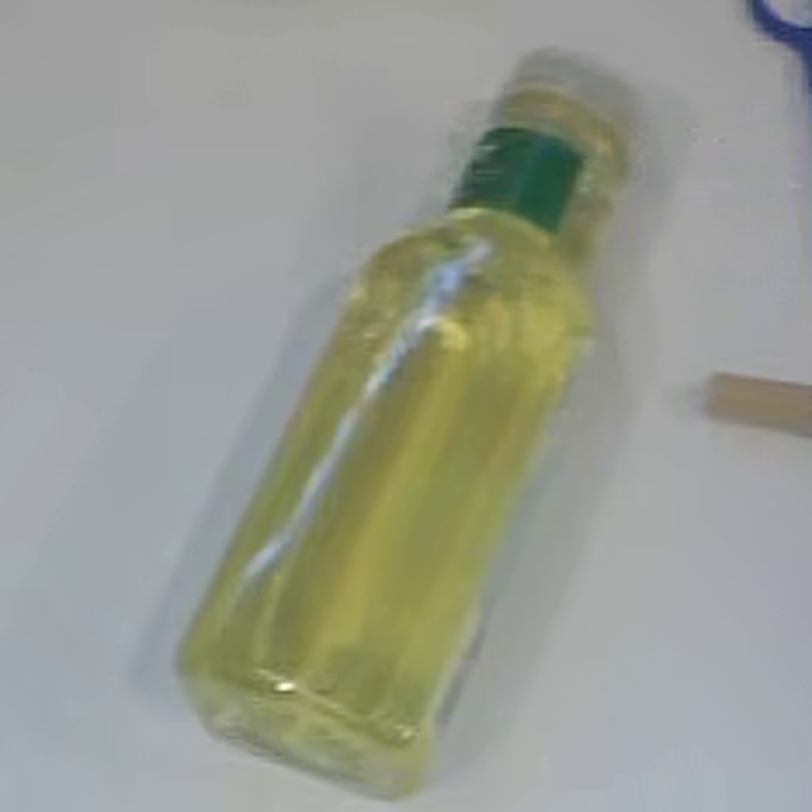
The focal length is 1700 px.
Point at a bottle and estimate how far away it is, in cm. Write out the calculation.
Pixel: (331, 636)
Opposite edges: (314, 367), (539, 450)
Size in the image = sqrt((539 - 314)^2 + (450 - 367)^2) = 240 px
Real size ≈ 5.8 cm
Depth = focal length * real size / size in the image = 1700 * 5.8 / 240 = 41.1 cm
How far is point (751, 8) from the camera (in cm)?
52.6
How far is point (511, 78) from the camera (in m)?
0.510
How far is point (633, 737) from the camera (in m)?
0.442
